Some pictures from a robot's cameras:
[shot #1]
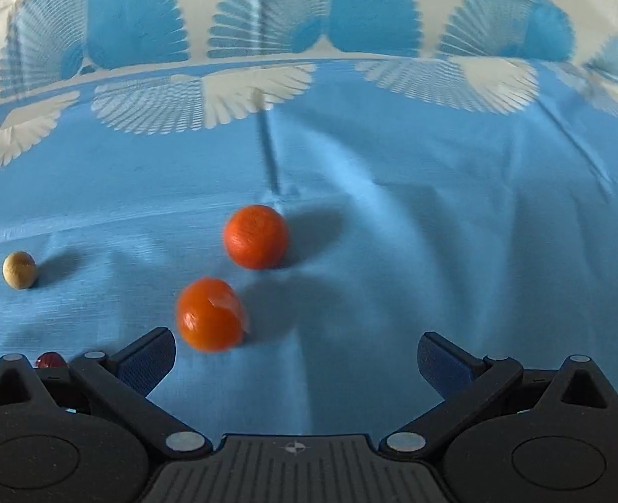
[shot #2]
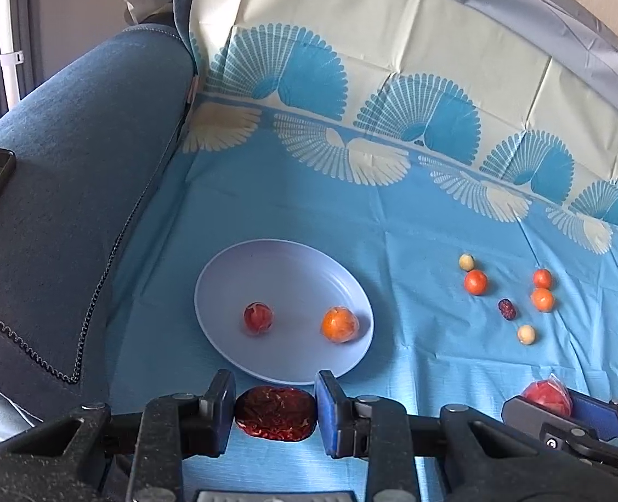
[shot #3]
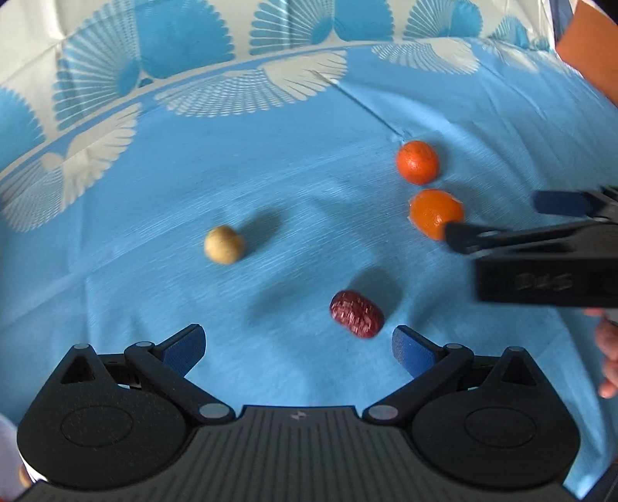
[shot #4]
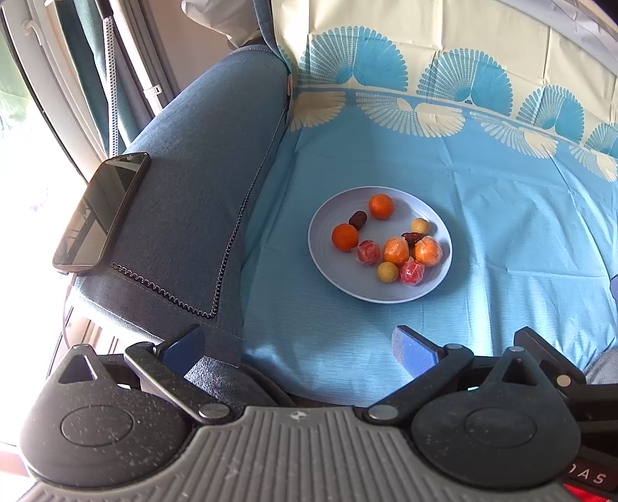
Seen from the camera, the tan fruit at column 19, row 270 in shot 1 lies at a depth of 0.189 m.
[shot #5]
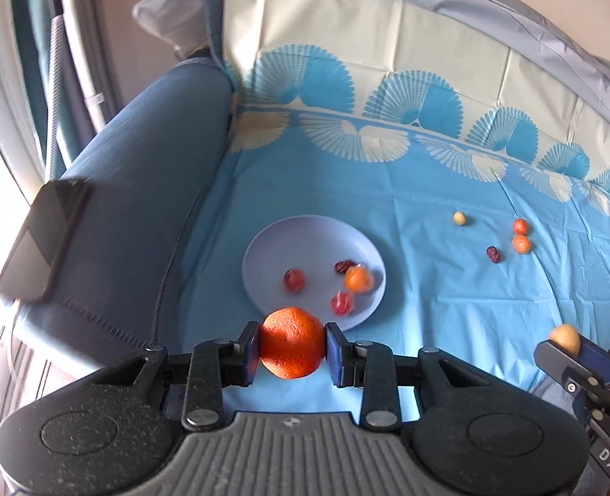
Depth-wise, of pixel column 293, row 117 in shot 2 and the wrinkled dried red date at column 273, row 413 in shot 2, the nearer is the wrinkled dried red date at column 273, row 413 in shot 2.
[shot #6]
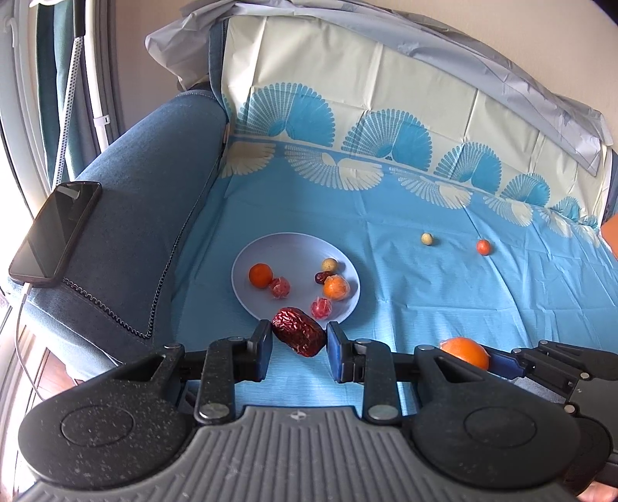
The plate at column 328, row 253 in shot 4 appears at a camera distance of 0.372 m.
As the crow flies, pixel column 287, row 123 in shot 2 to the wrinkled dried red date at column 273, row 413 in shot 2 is 0.669 m.
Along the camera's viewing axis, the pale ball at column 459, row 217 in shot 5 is 0.513 m out.
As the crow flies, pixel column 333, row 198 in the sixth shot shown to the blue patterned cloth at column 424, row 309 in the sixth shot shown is 0.319 m.
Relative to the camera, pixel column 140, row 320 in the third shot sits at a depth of 0.168 m.
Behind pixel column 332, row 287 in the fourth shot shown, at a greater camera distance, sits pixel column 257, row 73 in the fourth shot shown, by 0.133 m.
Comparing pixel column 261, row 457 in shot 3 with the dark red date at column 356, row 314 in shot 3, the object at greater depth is the dark red date at column 356, row 314 in shot 3.
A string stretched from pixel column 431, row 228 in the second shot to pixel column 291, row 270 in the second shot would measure 0.277 m.
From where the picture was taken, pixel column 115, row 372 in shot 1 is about 0.086 m away.
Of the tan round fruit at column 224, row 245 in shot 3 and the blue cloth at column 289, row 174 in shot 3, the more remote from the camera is the blue cloth.
